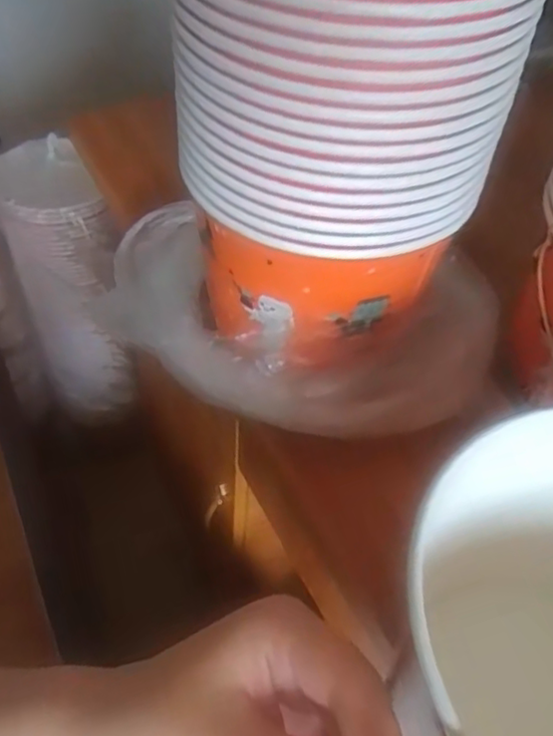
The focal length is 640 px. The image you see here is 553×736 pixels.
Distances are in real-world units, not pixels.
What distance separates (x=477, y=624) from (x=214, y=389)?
0.630 ft

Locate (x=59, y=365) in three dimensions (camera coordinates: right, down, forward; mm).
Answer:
(-348, -5, 1031)

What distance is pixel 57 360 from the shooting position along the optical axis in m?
1.025

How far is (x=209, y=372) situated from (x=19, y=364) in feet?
2.416

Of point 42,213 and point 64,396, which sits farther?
point 64,396

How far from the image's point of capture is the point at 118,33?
1484 mm

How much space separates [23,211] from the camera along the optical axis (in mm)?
794

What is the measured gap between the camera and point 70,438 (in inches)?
46.20

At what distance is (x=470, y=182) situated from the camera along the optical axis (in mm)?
334

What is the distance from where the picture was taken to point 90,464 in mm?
1184

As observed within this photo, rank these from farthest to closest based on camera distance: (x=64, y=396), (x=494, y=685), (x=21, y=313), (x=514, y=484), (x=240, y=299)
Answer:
(x=64, y=396), (x=21, y=313), (x=240, y=299), (x=494, y=685), (x=514, y=484)

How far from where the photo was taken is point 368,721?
0.620ft

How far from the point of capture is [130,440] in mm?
1179

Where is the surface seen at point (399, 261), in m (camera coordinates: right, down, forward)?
(0.061, -0.053, 0.318)

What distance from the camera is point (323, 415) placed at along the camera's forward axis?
372 mm

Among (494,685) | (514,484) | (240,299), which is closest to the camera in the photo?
(514,484)

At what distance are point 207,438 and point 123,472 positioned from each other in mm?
169

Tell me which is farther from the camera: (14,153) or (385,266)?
(14,153)

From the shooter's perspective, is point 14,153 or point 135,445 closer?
point 14,153

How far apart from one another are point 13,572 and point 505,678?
53.3 centimetres

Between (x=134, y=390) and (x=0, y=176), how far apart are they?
0.447 meters

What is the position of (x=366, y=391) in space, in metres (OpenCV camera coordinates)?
(0.052, 0.014, 0.372)

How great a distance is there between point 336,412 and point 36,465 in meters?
0.944
